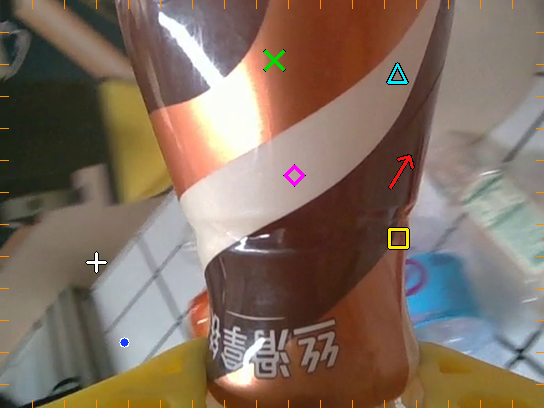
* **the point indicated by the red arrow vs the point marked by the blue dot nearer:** point indicated by the red arrow
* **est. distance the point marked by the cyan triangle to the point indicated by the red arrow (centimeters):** 1.2
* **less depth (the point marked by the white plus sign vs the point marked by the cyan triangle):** point marked by the cyan triangle
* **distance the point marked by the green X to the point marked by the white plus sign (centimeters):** 78.3
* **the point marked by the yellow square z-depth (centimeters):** 7.2
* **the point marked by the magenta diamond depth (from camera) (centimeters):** 6.3
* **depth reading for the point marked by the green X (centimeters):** 5.9
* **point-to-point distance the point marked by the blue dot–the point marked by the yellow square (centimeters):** 58.2
